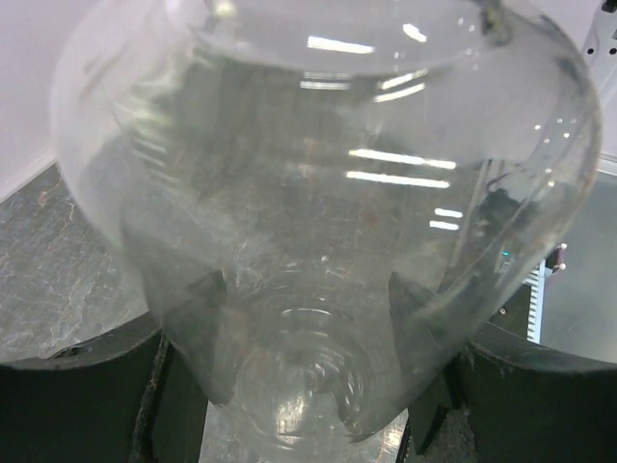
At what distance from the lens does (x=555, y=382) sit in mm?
48

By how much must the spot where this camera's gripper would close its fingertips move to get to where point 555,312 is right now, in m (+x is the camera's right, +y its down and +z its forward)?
(0.342, 0.092, 0.376)

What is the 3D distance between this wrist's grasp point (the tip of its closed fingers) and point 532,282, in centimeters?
51.7

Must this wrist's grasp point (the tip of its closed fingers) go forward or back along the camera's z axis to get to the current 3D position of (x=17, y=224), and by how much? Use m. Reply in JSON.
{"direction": "forward", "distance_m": 0.442}

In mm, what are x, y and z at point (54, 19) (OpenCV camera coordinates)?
(-434, -357, 627)

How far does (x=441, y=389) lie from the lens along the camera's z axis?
9.0 cm

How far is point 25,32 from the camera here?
1.953ft

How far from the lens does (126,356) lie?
0.072m

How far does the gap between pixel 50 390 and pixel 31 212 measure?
2.306 feet

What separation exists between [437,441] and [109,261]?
565 millimetres

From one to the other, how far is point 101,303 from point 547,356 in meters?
0.556

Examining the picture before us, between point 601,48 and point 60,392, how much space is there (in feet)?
1.580

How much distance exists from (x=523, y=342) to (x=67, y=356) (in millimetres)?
96

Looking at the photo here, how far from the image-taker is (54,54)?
0.645m

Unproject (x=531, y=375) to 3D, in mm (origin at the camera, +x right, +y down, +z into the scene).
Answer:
(31, 20, 54)

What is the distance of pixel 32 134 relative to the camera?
655 millimetres

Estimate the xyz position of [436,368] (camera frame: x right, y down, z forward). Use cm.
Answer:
(3.0, 3.4, 9.4)

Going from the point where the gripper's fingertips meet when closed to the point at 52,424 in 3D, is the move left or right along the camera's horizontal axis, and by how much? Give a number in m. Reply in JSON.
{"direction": "left", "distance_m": 0.035}

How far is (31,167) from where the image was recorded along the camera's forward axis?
665 millimetres

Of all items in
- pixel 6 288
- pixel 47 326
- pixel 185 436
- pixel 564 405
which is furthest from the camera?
pixel 6 288

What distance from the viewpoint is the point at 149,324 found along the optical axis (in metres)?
0.093

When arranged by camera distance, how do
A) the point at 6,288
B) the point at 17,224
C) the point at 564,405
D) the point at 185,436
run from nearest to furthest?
the point at 564,405, the point at 185,436, the point at 6,288, the point at 17,224

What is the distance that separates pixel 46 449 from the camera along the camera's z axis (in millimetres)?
52

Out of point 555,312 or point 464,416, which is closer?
point 464,416

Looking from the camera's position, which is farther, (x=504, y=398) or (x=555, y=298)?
(x=555, y=298)

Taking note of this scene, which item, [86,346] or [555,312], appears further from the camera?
[555,312]

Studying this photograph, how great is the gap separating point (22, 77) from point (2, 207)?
0.216m
